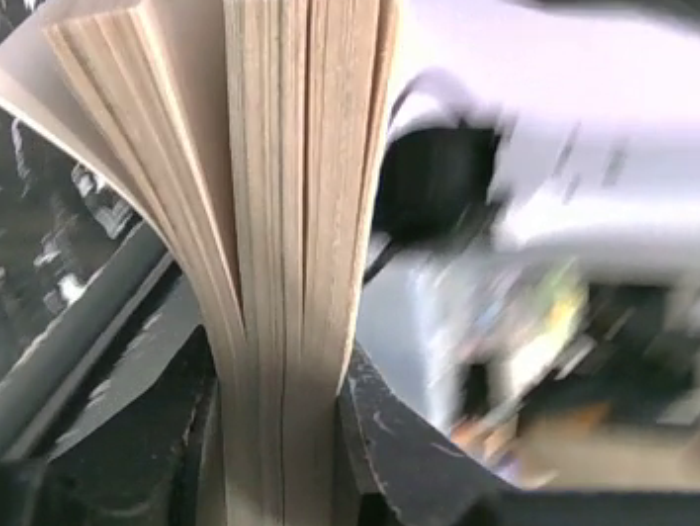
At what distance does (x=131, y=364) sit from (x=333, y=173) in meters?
0.306

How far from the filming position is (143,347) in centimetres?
37.9

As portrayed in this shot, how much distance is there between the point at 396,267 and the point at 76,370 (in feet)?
1.694

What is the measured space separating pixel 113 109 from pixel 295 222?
0.024m

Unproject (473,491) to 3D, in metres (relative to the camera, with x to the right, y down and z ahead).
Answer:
(0.012, 0.022, 0.076)

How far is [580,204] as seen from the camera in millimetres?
461

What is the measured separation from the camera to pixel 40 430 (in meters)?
0.319

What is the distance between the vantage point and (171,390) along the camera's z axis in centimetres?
10.4

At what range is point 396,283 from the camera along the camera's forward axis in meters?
0.828

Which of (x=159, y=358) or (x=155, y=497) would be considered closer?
(x=155, y=497)

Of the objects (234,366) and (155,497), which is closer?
(155,497)

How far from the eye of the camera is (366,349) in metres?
0.739

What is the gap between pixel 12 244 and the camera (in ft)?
0.968

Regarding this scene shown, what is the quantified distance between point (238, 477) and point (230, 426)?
0.010 metres

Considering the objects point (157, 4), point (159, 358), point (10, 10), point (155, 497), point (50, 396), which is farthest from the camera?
point (159, 358)

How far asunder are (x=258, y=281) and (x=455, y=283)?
90.1 cm

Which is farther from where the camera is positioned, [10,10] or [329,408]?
[10,10]

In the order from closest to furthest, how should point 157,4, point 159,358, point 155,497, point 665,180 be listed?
point 155,497, point 157,4, point 159,358, point 665,180

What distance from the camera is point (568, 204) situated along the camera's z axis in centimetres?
46.2

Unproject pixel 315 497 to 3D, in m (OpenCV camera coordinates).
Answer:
(-0.005, 0.034, 0.114)

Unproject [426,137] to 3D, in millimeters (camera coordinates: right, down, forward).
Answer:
(48, -80, 494)

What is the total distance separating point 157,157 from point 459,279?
910 millimetres

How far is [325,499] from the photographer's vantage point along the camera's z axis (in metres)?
0.114
